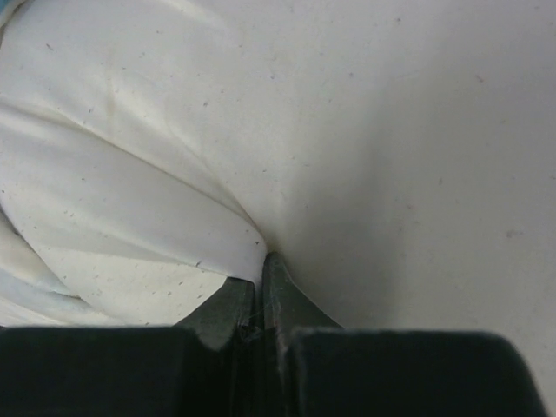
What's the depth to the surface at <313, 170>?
137 mm.
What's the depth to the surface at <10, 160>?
157 mm.
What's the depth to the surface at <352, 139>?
133 mm.
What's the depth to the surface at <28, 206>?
155 mm.
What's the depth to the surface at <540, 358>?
124 mm.
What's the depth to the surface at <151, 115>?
148 mm.
